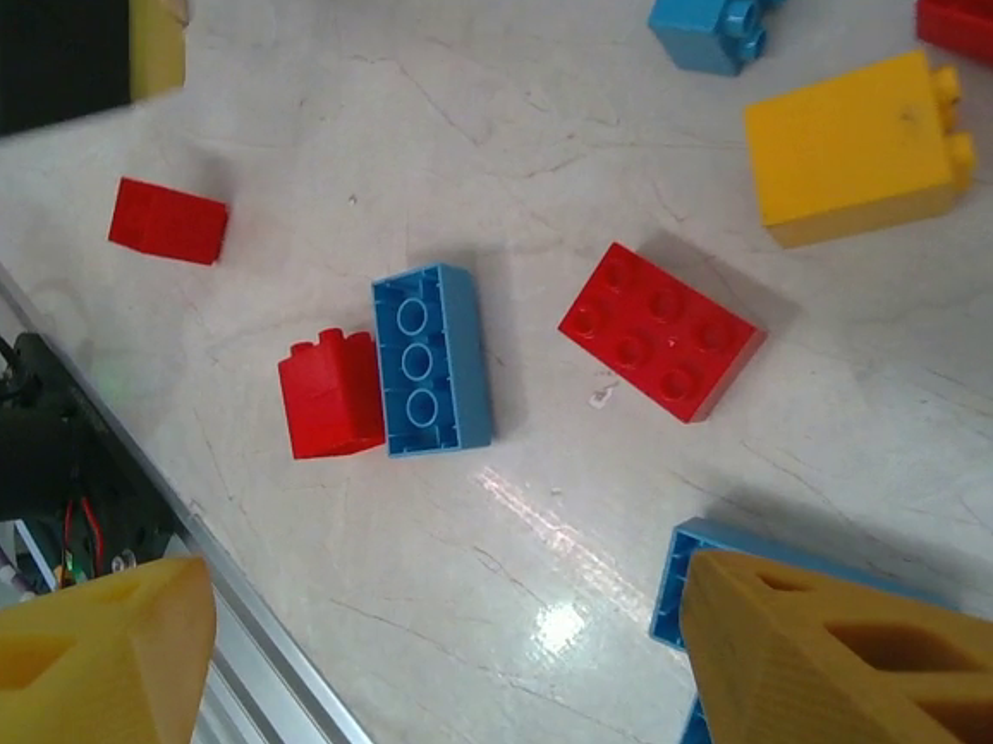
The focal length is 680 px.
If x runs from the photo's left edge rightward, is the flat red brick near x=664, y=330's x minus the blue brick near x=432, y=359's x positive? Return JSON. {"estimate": "yes"}
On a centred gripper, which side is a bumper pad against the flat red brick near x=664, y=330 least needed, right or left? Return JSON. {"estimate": "left"}
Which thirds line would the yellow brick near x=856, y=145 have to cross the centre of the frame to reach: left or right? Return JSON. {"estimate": "left"}
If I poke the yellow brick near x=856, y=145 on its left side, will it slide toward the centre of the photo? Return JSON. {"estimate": "no"}
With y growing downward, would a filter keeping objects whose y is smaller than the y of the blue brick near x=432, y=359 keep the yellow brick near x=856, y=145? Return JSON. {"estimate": "yes"}
